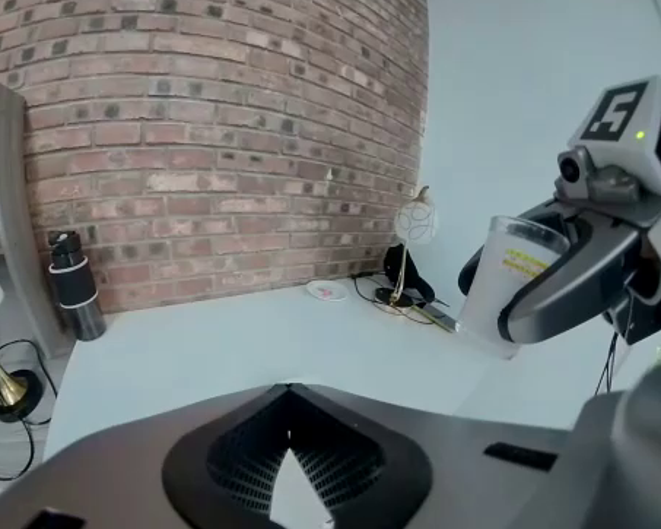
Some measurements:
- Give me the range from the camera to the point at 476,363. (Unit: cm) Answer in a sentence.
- The range from the camera to the point at 476,363 is 54.4 cm.
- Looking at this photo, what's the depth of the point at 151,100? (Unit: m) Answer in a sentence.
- Seen from the camera, the point at 151,100 lies at a depth of 0.329 m.
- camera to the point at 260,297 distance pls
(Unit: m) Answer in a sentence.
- The distance between the lens and the point at 260,297 is 0.660 m.
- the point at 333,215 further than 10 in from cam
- yes
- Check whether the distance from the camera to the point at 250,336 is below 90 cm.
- yes
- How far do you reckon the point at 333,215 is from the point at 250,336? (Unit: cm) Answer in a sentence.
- The 3D distance between the point at 333,215 and the point at 250,336 comes to 50.1 cm.
